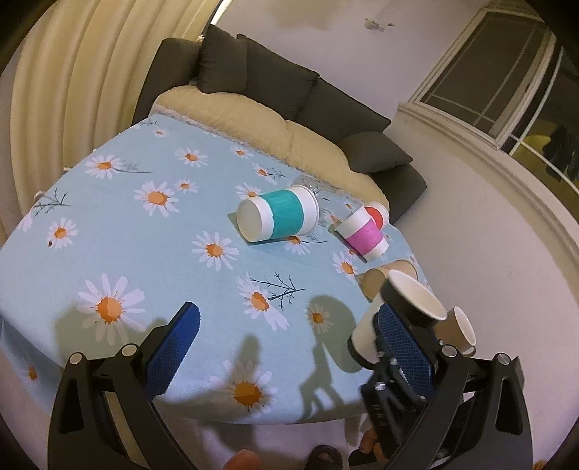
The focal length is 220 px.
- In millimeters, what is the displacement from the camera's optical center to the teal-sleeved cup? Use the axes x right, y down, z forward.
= (-8, -36, 272)
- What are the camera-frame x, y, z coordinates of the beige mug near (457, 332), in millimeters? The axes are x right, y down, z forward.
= (319, 172, 315)
